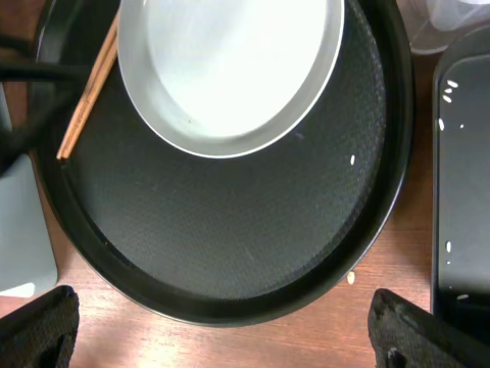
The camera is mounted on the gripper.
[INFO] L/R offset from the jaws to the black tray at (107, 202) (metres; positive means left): +0.125
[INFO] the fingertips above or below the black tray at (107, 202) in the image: below
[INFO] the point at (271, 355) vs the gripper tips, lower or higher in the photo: lower
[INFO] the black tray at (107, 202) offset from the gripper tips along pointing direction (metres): 0.244
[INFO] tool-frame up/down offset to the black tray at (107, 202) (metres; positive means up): -0.097
